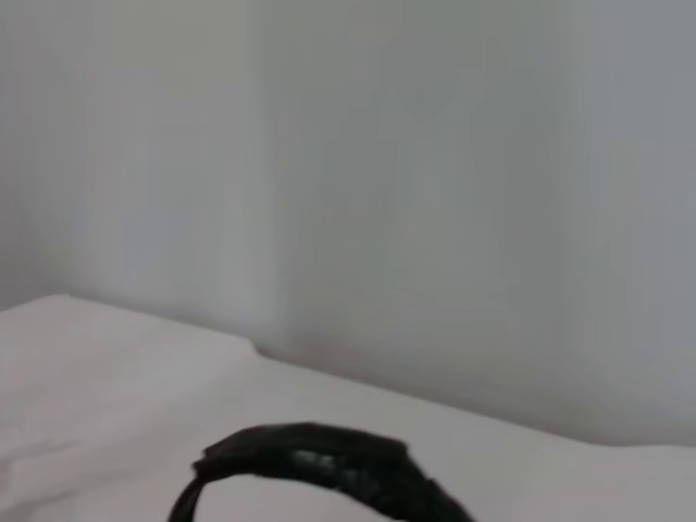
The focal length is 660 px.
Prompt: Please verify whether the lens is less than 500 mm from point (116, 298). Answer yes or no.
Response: No.

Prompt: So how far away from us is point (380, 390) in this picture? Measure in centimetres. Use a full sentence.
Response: In this image, the depth of point (380, 390) is roughly 51.8 cm.

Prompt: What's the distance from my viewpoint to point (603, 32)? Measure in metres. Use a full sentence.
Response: Point (603, 32) appears at a camera distance of 0.374 m.

